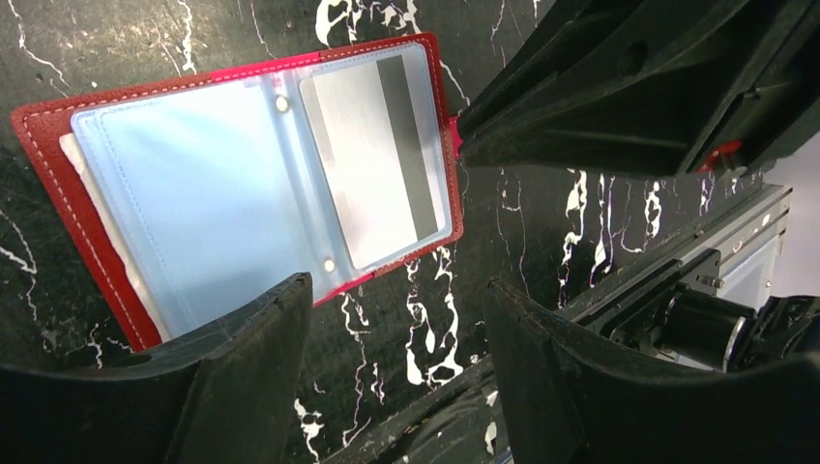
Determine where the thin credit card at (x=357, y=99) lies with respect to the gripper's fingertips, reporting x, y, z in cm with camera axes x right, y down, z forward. (-1.7, -7.5, 2.6)
